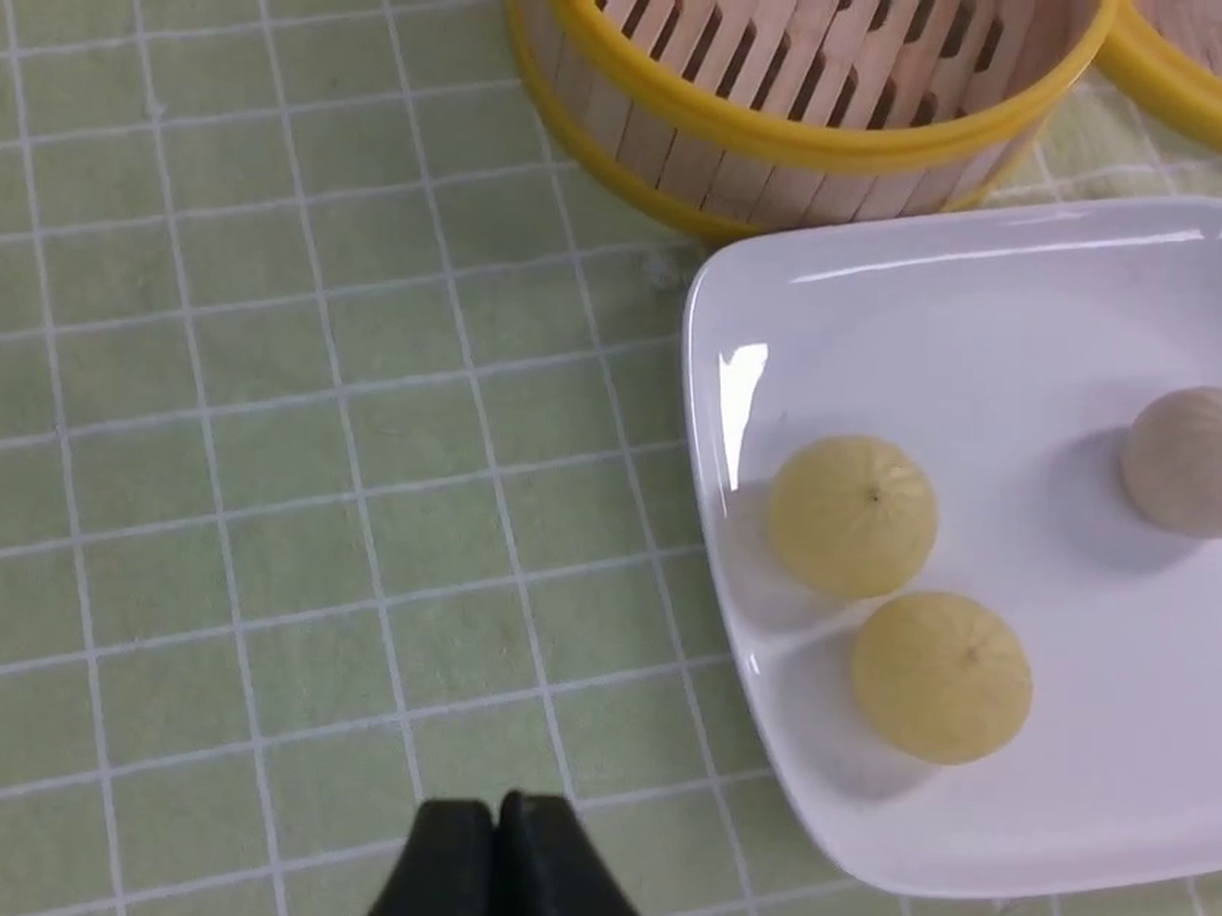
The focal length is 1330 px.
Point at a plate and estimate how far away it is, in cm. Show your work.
Position in the image: (962, 296)
Opposite edges: (1001, 210), (1081, 889)
Span in the image = √((1081 - 1001)² + (889 - 210)²) = 684 px
Physical span ≈ 24.7 cm
Depth = focal length × physical span / span in the image = 1330 × 24.7 / 684 = 48.0 cm
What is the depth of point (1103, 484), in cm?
48.4
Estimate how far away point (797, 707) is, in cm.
44.2
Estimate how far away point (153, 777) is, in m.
0.43
